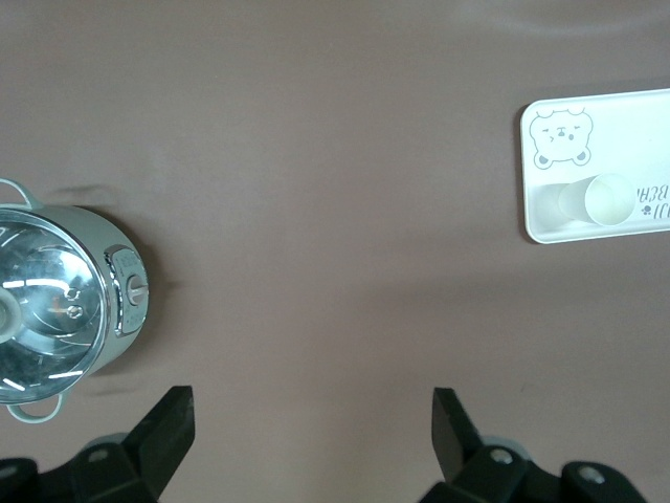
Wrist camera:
Query: Tell me how wide the cup at column 601, row 199 is. Tell me briefly.
Result: About 67 millimetres, judging by the image.
Query: What is the distance between the camera and the cup at column 601, row 199? Tell me briefly.
Result: Around 564 millimetres.
